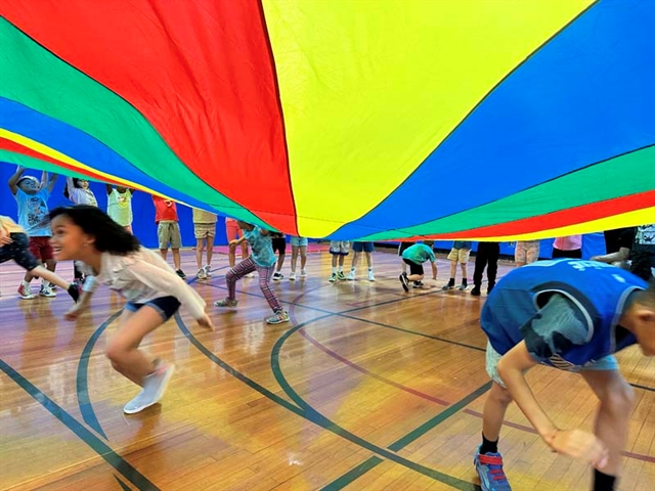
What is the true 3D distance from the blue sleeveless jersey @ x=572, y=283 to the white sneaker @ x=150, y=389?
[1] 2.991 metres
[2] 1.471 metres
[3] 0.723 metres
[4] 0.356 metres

2

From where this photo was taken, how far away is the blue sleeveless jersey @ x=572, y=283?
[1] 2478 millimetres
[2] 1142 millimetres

2

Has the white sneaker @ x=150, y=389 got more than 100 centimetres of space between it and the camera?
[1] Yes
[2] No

1

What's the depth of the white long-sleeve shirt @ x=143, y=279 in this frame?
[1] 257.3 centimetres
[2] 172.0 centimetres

2

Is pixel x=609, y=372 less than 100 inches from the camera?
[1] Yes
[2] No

1

